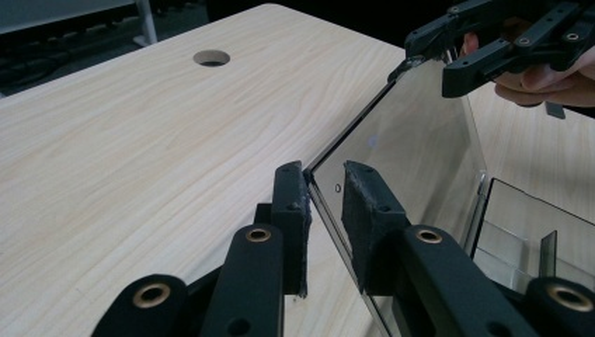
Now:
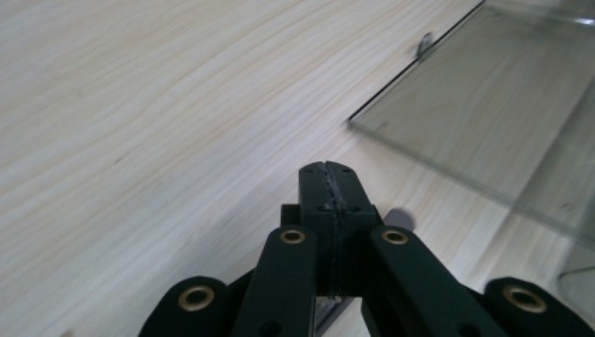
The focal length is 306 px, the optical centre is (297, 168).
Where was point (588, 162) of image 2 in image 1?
hidden
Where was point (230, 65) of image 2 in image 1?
[138, 247]
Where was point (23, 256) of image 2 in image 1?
out of view
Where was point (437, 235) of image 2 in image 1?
out of view
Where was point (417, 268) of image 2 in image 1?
on the gripper
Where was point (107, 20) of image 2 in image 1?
[23, 215]
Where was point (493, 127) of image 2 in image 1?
hidden
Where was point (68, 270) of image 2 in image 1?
out of view
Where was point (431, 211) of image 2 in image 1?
out of view
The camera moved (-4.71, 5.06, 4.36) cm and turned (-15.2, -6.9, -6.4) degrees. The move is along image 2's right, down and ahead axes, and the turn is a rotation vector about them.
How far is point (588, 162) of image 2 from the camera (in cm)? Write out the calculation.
Same point in image 1: hidden, so can't triangulate
Estimated depth: about 18.2 cm
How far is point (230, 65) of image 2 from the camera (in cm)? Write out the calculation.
Same point in image 1: (138, 247)
Lens distortion: small
Without the rotation = (138, 247) rotated by (15.2, 6.9, 6.4) degrees = (183, 148)
Disparity in y = 148 - 65 = 83 px
Pixels from centre = 148 - 168 = -20 px
Depth = (focal length * move down - pixels from centre * move ahead) / disparity = (306 * 5.06 - (-20) * 4.36) / 83 = (1548.36 - (-87.2)) / 83 = 1635.56 / 83 = 19.7 cm
